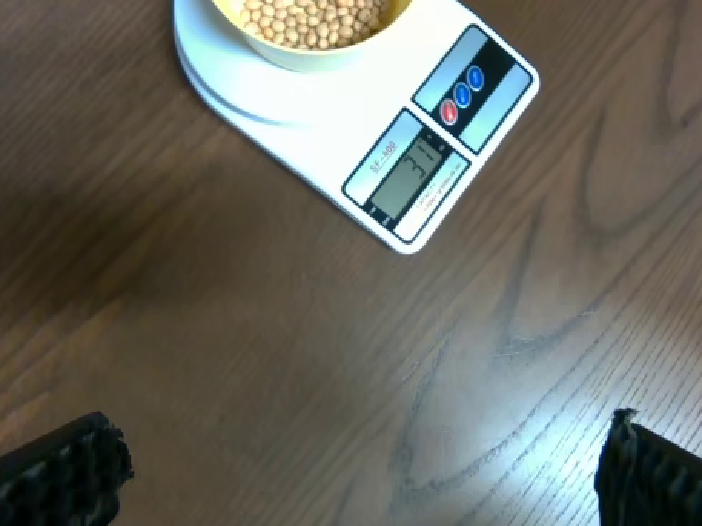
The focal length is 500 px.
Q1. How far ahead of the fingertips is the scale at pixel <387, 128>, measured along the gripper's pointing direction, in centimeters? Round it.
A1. Roughly 25 centimeters.

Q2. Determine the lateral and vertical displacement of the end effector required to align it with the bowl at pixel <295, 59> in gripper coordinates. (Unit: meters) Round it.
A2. It's 0.04 meters to the left and 0.06 meters up in the gripper's frame.

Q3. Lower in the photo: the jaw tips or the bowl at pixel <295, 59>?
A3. In the photo, the jaw tips appear lower than the bowl at pixel <295, 59>.

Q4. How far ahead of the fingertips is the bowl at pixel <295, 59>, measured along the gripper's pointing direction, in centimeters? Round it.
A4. Still 21 centimeters.

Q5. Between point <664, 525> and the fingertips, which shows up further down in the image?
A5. In the image, point <664, 525> appears further down.

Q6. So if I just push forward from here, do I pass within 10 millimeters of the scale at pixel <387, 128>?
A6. No

